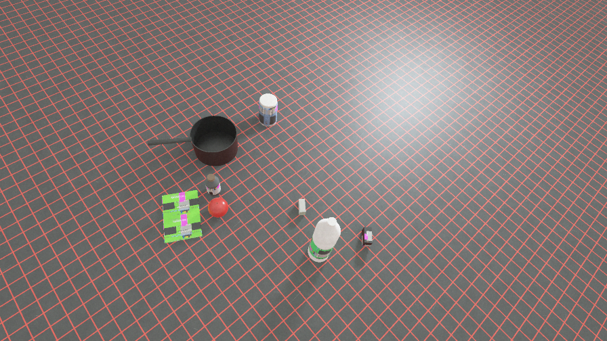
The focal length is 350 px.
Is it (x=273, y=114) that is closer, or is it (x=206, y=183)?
(x=206, y=183)

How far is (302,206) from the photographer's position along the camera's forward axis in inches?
57.06

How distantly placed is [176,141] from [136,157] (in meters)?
0.229

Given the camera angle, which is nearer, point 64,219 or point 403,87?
point 64,219

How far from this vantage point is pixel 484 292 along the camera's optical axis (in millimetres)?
1374

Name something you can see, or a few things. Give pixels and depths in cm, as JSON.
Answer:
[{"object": "bottle", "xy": [213, 185], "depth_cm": 139.6}, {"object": "box", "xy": [366, 236], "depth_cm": 140.1}, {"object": "jar", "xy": [267, 109], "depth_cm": 157.7}]

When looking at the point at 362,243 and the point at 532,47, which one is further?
the point at 532,47

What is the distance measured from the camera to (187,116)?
5.482 ft

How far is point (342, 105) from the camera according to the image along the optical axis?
1.811 meters

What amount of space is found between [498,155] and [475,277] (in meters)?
0.681

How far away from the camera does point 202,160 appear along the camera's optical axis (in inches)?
59.93

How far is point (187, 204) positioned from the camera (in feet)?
4.679

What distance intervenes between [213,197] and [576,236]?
1615mm

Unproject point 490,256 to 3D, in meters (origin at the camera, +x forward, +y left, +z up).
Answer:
(1.456, -0.786, -0.364)

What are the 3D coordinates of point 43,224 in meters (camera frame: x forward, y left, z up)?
(1.334, 1.002, -0.208)

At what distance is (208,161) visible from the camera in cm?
151.0

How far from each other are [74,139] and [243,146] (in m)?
0.745

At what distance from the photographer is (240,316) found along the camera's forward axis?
123.8 centimetres
